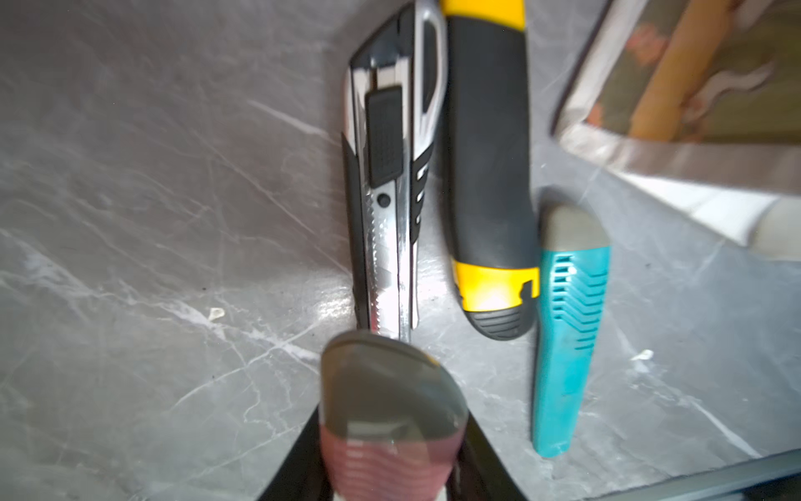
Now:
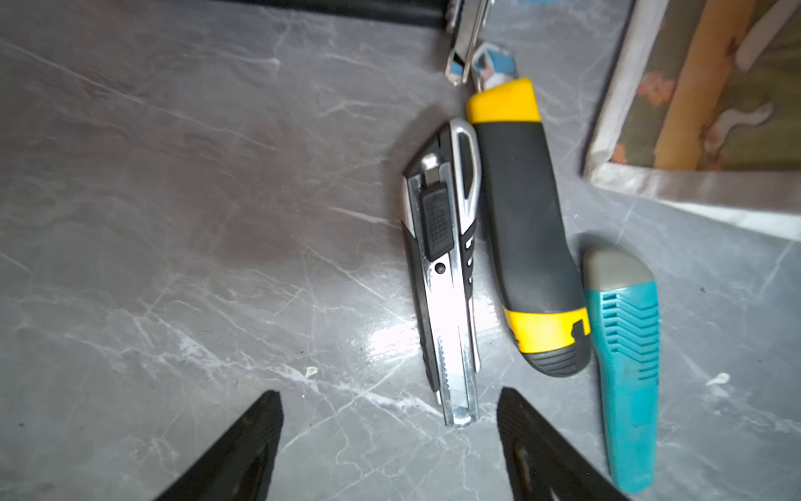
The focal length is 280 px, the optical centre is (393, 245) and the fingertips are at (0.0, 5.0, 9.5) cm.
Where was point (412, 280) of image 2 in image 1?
[348, 212]
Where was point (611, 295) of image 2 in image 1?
[565, 258]
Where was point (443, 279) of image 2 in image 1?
[386, 215]
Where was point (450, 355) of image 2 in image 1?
[385, 307]
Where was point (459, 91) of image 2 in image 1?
out of view
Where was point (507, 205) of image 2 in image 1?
[472, 133]
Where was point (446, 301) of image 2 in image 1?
[387, 242]
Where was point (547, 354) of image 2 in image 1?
[490, 314]
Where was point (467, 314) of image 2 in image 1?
[410, 261]
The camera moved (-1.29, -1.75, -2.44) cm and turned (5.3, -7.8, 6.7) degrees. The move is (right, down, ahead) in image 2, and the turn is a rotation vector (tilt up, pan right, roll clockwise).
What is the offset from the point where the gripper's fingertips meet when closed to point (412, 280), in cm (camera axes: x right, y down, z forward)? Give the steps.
In image 1: (348, 212)
Lens distortion: small, but non-square pixels can throw off triangulation
Depth ≈ 14.3 cm
Right of the camera = (x − centre x) × depth / focal length = (412 − 393) × 14.3 / 280 = 1.0 cm
Down from the camera = (y − centre y) × depth / focal length = (280 − 245) × 14.3 / 280 = 1.8 cm
Offset = (right, down, depth) − fingertips = (1.0, 1.8, 14.3) − (0.0, 5.0, 9.5) = (1.0, -3.2, 4.8) cm
Between the fingers? no
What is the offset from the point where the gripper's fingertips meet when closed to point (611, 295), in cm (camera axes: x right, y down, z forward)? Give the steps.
In image 1: (565, 258)
Lens distortion: small
Corrected for the turn = (565, 258) rotated by (-5.3, 7.8, -6.7) degrees = (626, 262)
Parallax in y = 262 − 295 = -33 px
Pixels from centre = 262 − 245 = 17 px
Depth = (focal length × move down − pixels from centre × move ahead) / parallax = (280 × (-1.75) − 17 × (-2.44)) / (-33) = (-490 − (-41.48)) / (-33) = -448.52 / (-33) = 13.6 cm
Right of the camera = (x − centre x) × depth / focal length = (611 − 393) × 13.6 / 280 = 10.6 cm
Down from the camera = (y − centre y) × depth / focal length = (295 − 245) × 13.6 / 280 = 2.4 cm
Offset = (right, down, depth) − fingertips = (10.6, 2.4, 13.6) − (0.0, 5.0, 9.5) = (10.6, -2.6, 4.1) cm
Between the fingers? no
